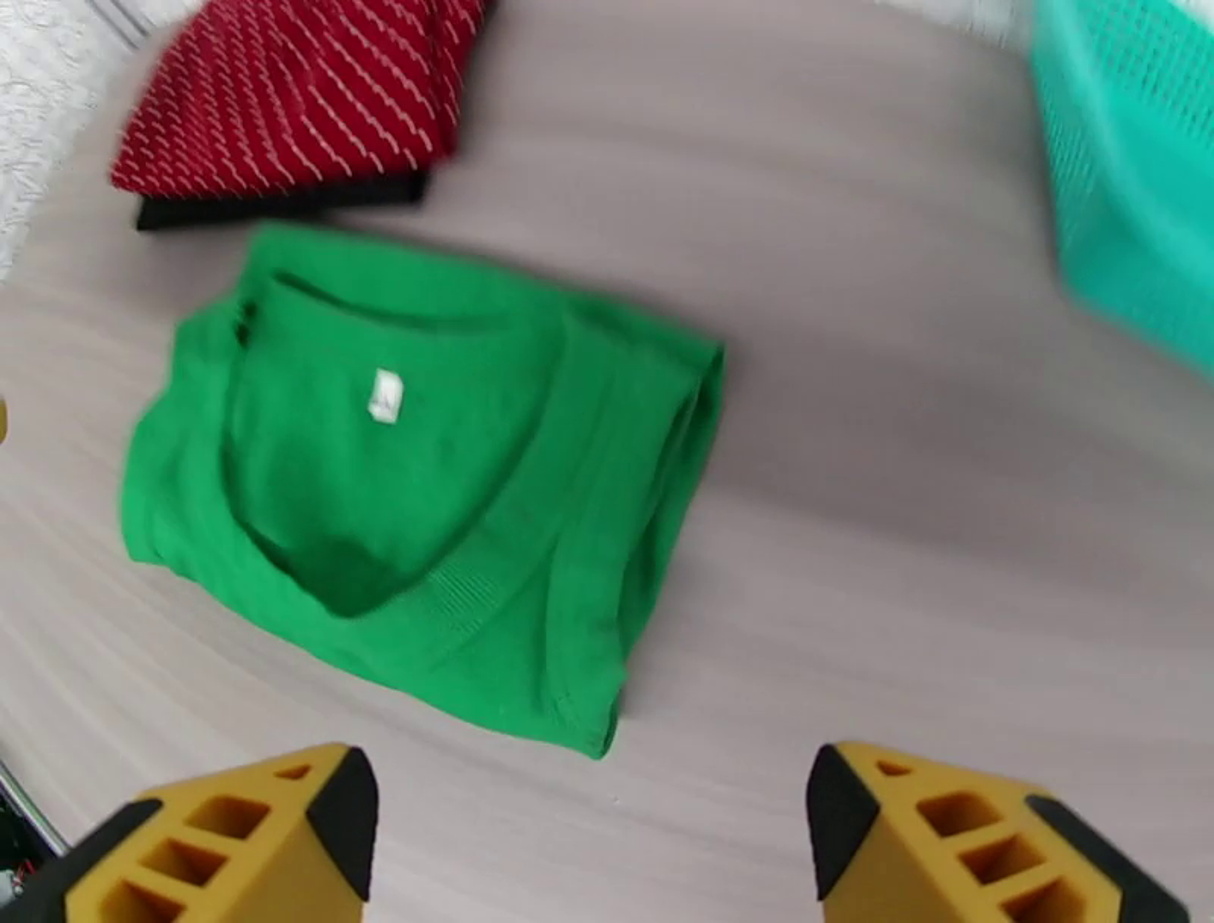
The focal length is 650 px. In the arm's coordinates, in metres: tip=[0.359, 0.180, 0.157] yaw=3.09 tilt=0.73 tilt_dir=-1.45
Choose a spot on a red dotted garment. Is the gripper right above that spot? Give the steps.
Red dotted garment: pixel (272, 94)
Spot straight below the gripper: (666, 690)
Error right in the image ≈ -0.195 m
Error up in the image ≈ 0.289 m
Image right, in the arm's axes = (cos(yaw), sin(yaw)) = (cos(3.09), sin(3.09)) = (-0.999, 0.052)
Image up, in the arm's axes = (-sin(yaw), cos(yaw)) = (-0.052, -0.999)
Move = error right × image right + error up × image up = -0.195 × (-0.999, 0.052) + 0.289 × (-0.052, -0.999) = (0.180, -0.299) m
Target = tip + move = (0.359, 0.180) + (0.180, -0.299) = (0.539, -0.119) m
Length of the move = √(0.180² + (-0.299)²) = 0.349 m
Lined up (within 0.02 m)? 0.349 ≥ 0.02, so no
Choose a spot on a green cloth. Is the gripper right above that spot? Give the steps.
Green cloth: pixel (457, 533)
Spot straight below the gripper: (666, 690)
Error right in the image ≈ -0.078 m
Error up in the image ≈ 0.060 m
Image right, in the arm's axes = (cos(yaw), sin(yaw)) = (cos(3.09), sin(3.09)) = (-0.999, 0.052)
Image up, in the arm's axes = (-sin(yaw), cos(yaw)) = (-0.052, -0.999)
Move = error right × image right + error up × image up = -0.078 × (-0.999, 0.052) + 0.060 × (-0.052, -0.999) = (0.075, -0.064) m
Target = tip + move = (0.359, 0.180) + (0.075, -0.064) = (0.434, 0.116) m
Length of the move = √(0.075² + (-0.064)²) = 0.099 m
Lined up (within 0.02 m)? 0.099 ≥ 0.02, so no
